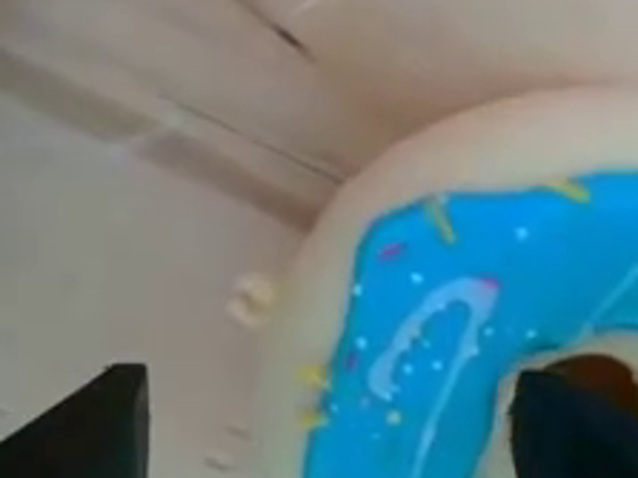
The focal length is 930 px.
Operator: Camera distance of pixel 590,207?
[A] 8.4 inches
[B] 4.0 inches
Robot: [B]
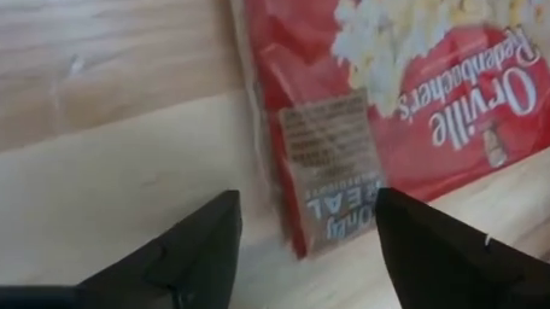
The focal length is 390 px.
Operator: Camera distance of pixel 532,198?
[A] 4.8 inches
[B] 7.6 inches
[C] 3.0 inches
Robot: [B]
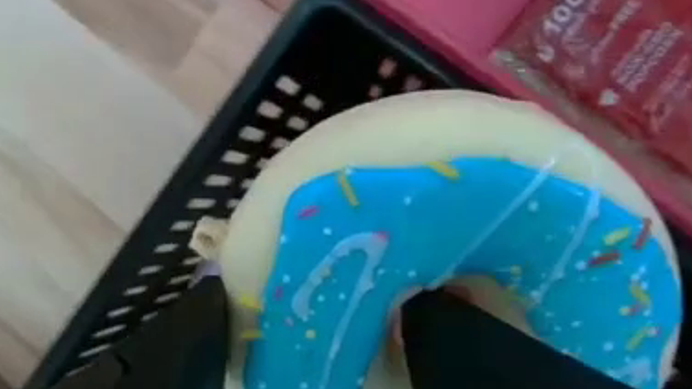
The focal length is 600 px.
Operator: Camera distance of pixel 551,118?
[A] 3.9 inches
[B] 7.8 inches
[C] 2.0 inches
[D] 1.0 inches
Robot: [A]
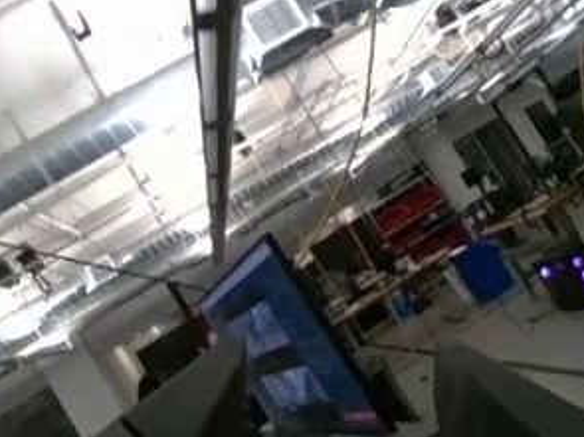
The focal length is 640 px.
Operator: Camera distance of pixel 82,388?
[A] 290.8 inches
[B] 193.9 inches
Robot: [B]
